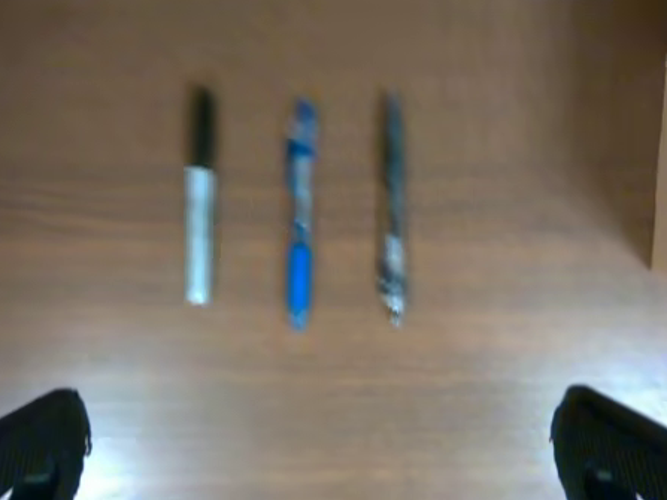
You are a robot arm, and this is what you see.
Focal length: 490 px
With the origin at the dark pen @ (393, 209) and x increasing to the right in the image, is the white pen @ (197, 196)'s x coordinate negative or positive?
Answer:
Negative.
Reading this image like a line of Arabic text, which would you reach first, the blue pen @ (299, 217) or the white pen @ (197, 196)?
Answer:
The blue pen.
